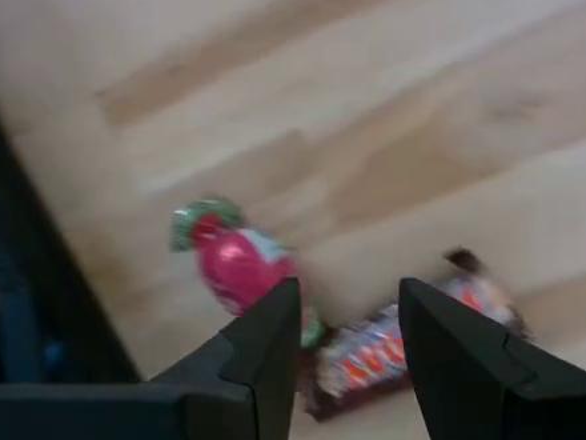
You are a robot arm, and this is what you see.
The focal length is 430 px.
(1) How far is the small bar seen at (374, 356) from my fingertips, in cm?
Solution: 6.0
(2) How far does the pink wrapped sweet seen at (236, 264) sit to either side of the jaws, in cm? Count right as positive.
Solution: -3.8
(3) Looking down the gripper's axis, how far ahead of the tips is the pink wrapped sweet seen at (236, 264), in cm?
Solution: 4.8
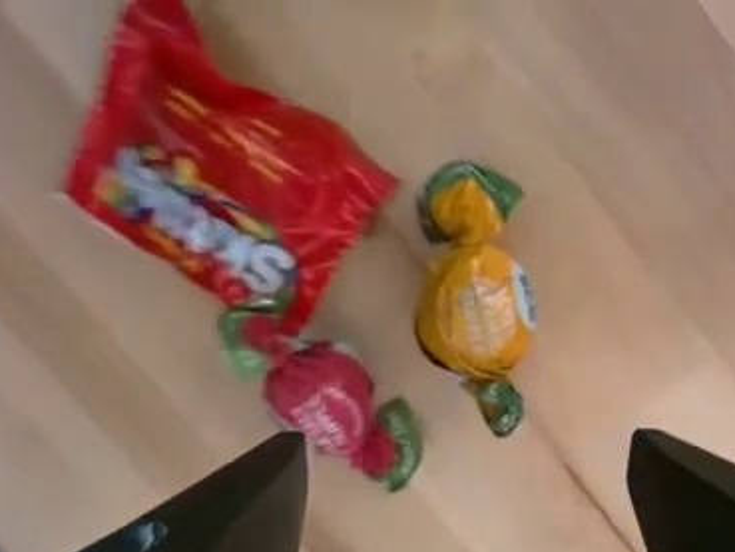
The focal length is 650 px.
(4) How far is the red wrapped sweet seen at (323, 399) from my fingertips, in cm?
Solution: 6.6
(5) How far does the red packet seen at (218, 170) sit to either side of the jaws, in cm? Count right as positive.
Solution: -6.2
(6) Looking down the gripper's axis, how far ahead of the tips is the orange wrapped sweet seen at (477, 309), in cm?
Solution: 4.7
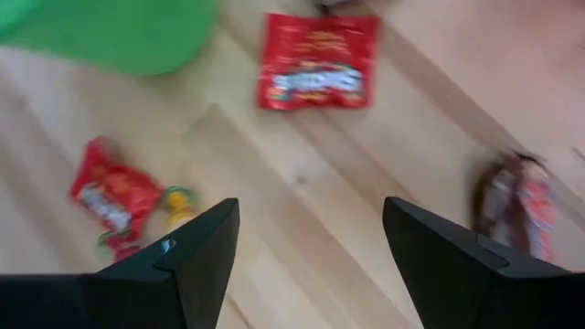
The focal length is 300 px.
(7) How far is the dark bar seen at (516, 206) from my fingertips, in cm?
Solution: 13.8
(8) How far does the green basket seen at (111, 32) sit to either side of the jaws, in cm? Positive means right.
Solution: -10.6
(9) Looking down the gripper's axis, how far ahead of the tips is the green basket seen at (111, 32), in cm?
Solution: 7.5
